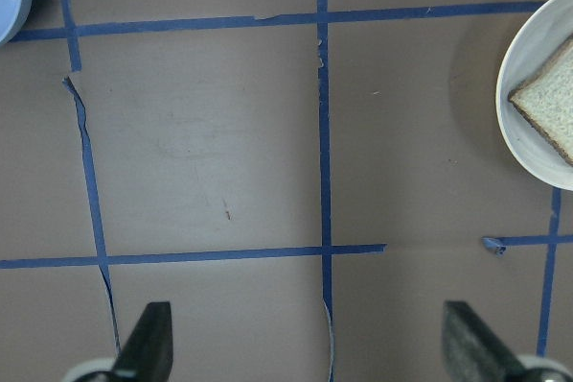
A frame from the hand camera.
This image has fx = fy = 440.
What's the distance from the claw tips to the bread at pixel column 544, row 98?
14.7 inches

